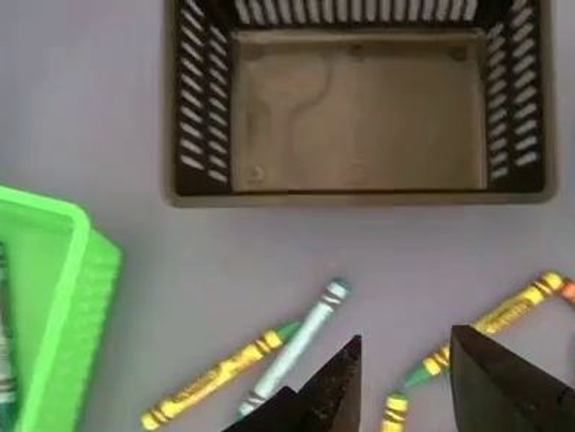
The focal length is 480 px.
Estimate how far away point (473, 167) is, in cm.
23.9
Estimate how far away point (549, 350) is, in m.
0.237
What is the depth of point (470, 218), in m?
0.240
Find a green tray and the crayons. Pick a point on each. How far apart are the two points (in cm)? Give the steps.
Green tray: pixel (25, 233), depth ≈ 23.8 cm
Crayons: pixel (215, 377), depth ≈ 23.1 cm
Difference in the image plane ≈ 12.2 cm
Depth difference = 23.8 - 23.1 = 0.7 cm
Straight-line distance = √(difference in the image plane² + depth difference²) = √(12.2² + 0.7²) = 12.2 cm
